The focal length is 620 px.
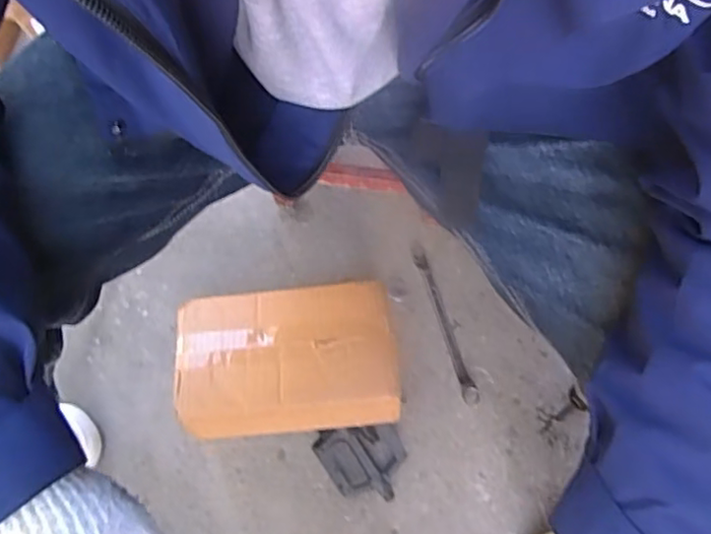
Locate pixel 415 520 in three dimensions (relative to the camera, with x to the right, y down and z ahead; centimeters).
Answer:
(7.5, 31.9, 78.6)

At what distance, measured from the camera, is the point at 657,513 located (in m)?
0.321

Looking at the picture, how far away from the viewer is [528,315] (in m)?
0.475

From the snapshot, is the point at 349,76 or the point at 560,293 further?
the point at 560,293

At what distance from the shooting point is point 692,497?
0.315 meters

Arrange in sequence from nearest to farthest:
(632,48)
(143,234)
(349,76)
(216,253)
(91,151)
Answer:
(632,48) → (349,76) → (91,151) → (143,234) → (216,253)

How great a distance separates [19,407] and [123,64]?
17.5cm

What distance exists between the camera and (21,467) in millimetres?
288

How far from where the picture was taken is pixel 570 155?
1.482 feet

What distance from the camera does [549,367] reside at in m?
0.833

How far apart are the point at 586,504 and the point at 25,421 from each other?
30.1 cm

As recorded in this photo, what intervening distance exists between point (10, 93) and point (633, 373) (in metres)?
0.416

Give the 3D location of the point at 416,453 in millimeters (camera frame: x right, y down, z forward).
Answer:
(78, 241, 808)

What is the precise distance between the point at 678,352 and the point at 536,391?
51.2cm

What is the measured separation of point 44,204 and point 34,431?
154 mm

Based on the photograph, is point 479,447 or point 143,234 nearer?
point 143,234

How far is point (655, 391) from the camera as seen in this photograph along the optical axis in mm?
336

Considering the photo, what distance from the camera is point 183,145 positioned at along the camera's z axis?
45.1 cm

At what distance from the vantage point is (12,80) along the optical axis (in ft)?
1.330

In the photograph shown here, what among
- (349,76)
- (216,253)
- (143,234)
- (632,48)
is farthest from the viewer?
(216,253)

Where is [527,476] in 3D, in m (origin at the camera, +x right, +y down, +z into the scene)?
(0.219, 0.267, 0.798)

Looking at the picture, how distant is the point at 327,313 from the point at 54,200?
1.301 ft

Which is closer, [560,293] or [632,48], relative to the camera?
[632,48]
